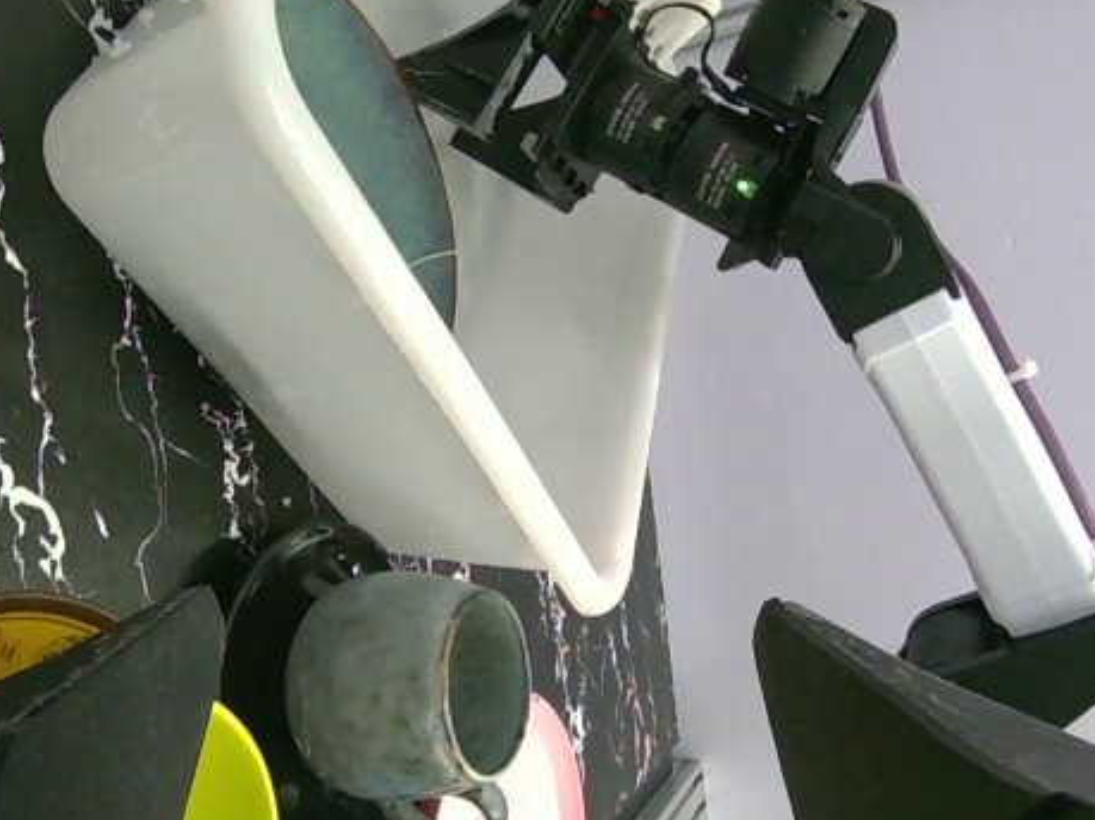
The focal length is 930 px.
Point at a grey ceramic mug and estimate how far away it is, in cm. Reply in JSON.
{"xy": [409, 678], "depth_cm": 35.1}
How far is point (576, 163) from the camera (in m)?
0.504
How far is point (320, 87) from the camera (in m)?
0.434
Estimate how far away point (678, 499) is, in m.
0.935
